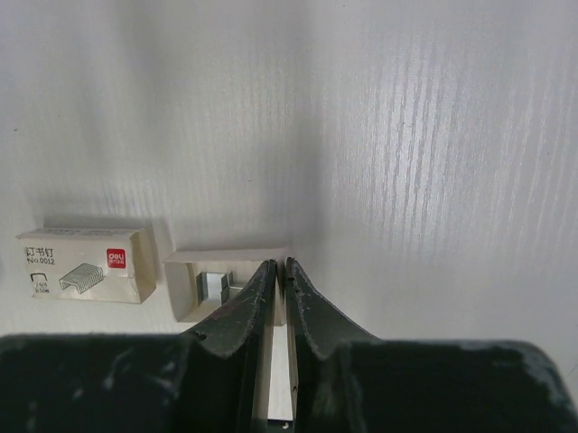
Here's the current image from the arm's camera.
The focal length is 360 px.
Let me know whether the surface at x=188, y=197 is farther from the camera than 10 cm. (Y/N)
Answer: Y
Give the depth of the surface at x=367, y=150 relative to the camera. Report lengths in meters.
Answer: 0.140
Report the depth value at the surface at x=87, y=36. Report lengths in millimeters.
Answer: 136
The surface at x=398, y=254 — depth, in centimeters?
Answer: 15.4
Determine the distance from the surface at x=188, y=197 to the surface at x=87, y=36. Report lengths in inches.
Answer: 2.9
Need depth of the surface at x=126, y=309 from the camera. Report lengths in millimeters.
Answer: 180
